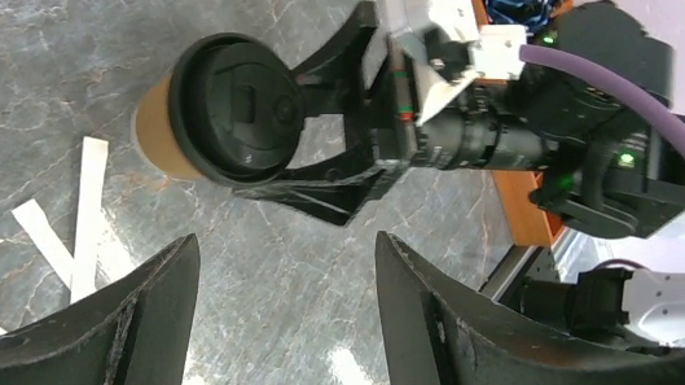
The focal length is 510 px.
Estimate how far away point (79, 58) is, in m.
0.327
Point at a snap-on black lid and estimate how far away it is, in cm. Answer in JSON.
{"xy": [241, 101], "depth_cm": 27.4}
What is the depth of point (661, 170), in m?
0.297
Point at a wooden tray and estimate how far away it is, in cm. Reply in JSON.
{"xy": [532, 226], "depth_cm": 64.0}
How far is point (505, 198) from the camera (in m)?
0.644
